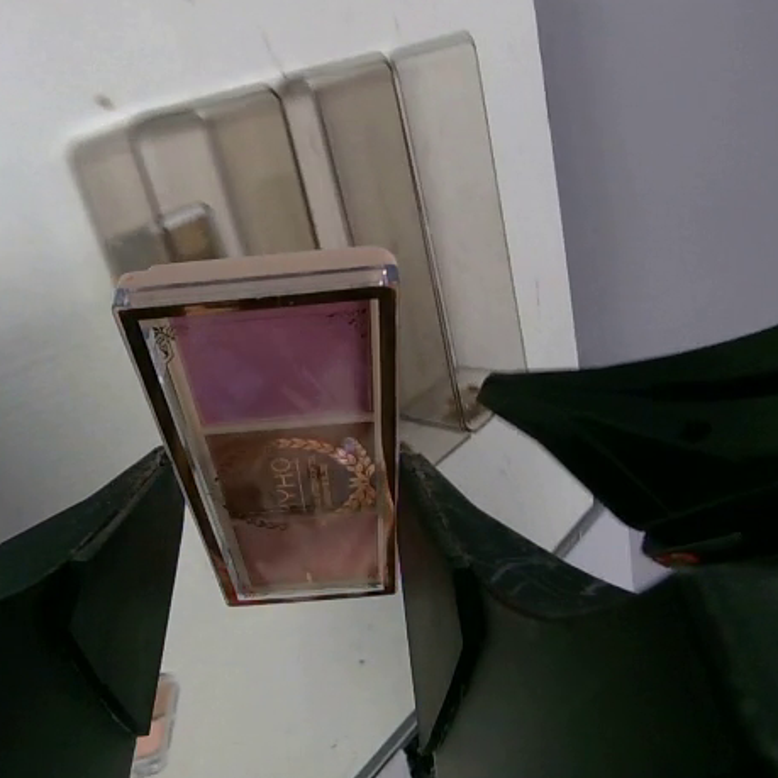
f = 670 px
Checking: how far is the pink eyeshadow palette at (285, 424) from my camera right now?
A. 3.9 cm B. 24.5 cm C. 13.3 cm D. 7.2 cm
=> C
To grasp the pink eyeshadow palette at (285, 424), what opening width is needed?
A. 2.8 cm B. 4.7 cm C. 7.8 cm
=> B
